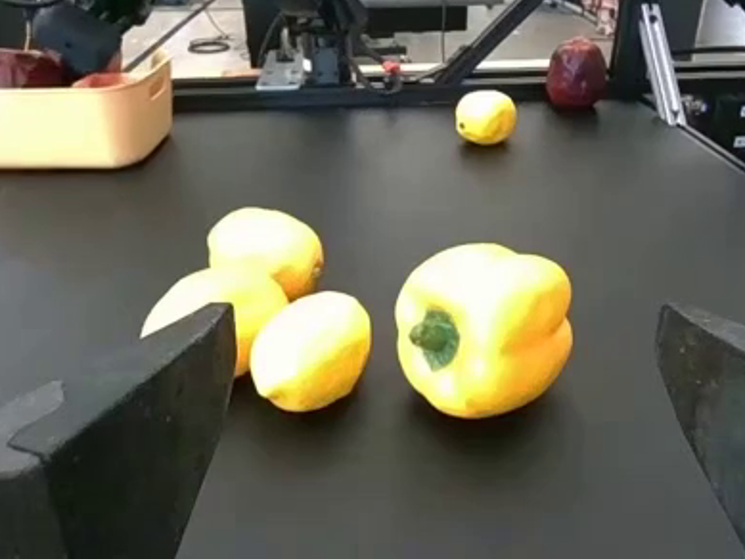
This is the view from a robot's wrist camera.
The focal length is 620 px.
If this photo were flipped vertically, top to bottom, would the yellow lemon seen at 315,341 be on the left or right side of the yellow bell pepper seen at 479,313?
Left.
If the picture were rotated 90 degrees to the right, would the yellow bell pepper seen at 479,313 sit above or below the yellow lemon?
Below.
